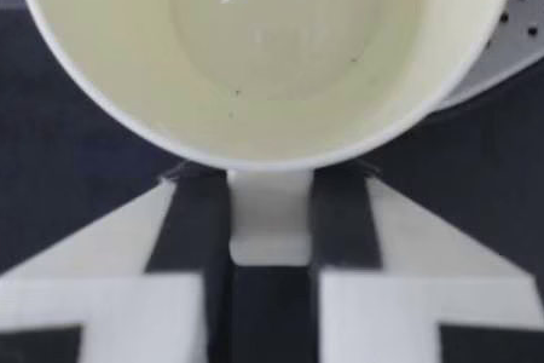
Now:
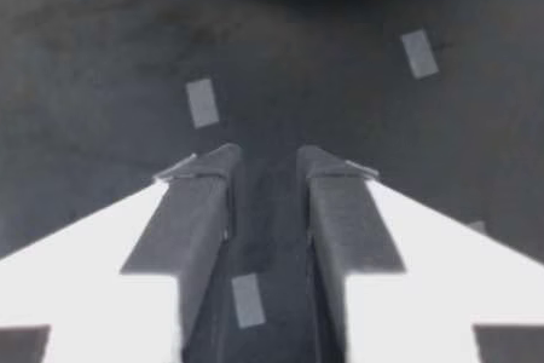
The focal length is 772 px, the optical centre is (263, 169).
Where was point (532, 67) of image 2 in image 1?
out of view
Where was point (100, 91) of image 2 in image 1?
[42, 198]
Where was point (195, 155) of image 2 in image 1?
hidden
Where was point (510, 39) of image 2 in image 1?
[540, 253]
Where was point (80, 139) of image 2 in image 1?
[7, 252]
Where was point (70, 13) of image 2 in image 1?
[25, 92]
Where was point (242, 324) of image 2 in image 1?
out of view
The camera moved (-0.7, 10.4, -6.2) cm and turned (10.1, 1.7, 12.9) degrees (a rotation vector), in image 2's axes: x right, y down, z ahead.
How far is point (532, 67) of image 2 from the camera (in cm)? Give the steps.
In image 1: out of view, so can't triangulate
Estimated depth ≈ 30.7 cm
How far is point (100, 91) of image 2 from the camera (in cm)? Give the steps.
In image 1: (42, 198)
Lens distortion: small
With the camera's turn undone = (42, 198) rotated by (-10.1, -1.7, -12.9) degrees = (39, 390)
Disparity in y = 390 - 91 = 299 px
Pixels from centre = 390 - 169 = 221 px
Depth = (focal length · move down - pixels from centre · move ahead) / disparity = (772 · 10.4 - 221 · (-6.2)) / 299 = (8028.8 - (-1370.2)) / 299 = 9399 / 299 = 31.4 cm
